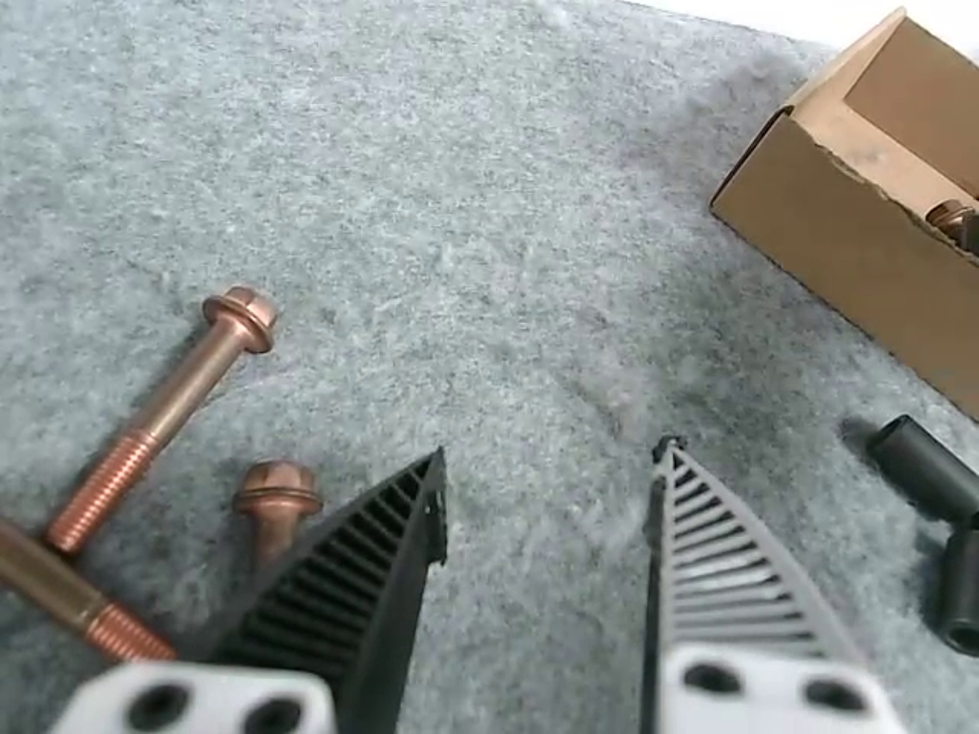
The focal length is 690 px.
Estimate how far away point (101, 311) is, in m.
0.185
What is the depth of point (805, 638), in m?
0.084
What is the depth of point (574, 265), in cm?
24.6
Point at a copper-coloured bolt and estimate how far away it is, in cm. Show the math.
Location: (277, 493)
Edges: (253, 518), (317, 494)
Size in pixels = sqrt((317 - 253)^2 + (518 - 494)^2) = 68 px
True size ≈ 1.5 cm
Distance from the camera = focal length * true size / size in pixels = 690 * 1.5 / 68 = 15.2 cm
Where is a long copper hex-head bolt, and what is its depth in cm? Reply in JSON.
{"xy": [239, 314], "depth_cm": 17.9}
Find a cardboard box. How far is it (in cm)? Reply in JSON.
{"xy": [834, 187], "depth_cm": 24.6}
